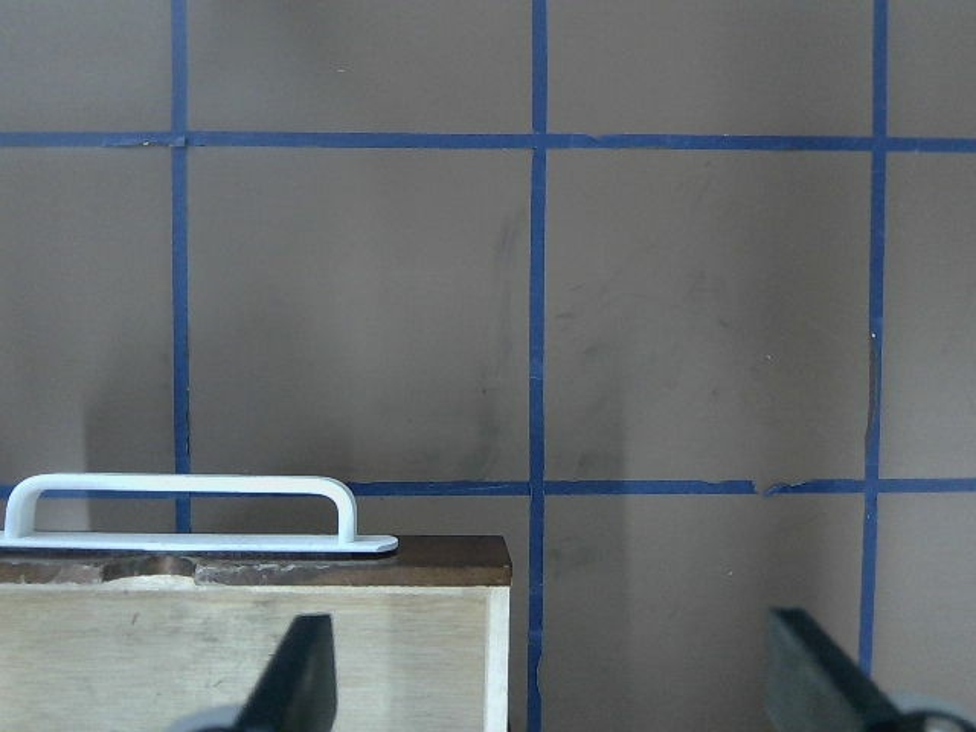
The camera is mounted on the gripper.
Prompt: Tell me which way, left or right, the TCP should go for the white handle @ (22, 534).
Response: left

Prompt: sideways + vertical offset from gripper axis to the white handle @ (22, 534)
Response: left by 0.24 m, then down by 0.04 m

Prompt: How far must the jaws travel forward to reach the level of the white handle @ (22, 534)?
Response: 0.18 m

